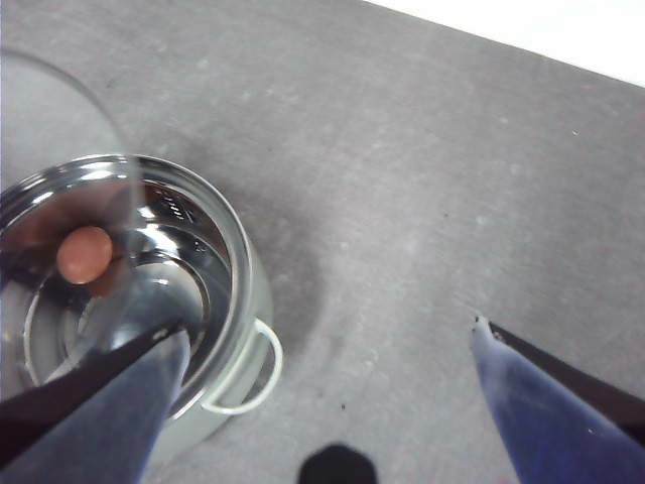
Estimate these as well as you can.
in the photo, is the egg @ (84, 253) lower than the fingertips no
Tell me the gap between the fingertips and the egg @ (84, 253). 35.1 cm
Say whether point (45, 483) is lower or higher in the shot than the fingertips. lower
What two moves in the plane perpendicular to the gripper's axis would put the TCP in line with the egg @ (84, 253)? 21.9 cm left / 8.6 cm down
